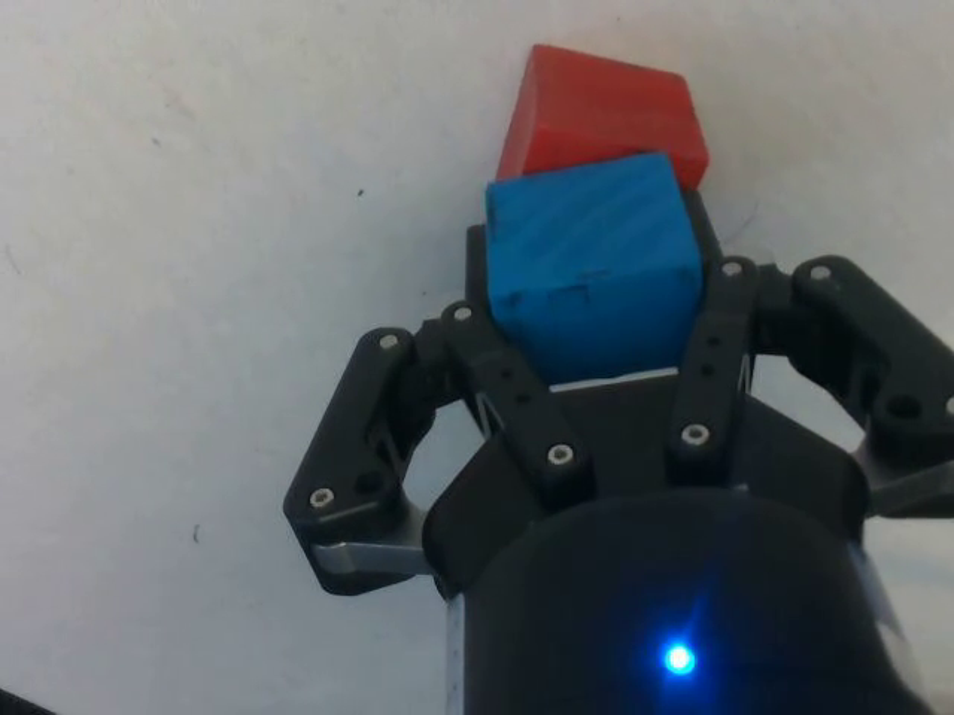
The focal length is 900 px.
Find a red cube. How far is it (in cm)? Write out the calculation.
Location: (588, 107)
Edges: (514, 112), (698, 120)
Span in pixels = √((698 − 514)² + (120 − 112)²) = 184 px
Actual span ≈ 5.3 cm
Depth = focal length × actual span / span in pixels = 900 × 5.3 / 184 = 25.9 cm
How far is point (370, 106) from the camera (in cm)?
28.8
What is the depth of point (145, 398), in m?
0.384
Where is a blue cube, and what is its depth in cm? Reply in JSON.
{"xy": [588, 301], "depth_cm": 19.4}
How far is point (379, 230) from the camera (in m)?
0.322
